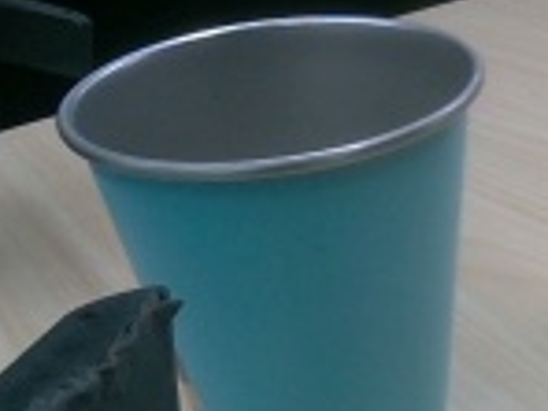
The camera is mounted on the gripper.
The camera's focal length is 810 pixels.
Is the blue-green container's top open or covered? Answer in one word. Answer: Open
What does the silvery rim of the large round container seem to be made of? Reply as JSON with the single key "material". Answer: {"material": "metal"}
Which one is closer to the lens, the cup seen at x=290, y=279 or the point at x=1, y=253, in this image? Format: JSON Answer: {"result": "cup seen at x=290, y=279"}
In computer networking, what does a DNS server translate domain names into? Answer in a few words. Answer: IP addresses
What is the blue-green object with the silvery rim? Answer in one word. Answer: Cup
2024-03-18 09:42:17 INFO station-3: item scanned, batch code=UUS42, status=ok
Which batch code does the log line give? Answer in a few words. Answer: Batch code UUS42
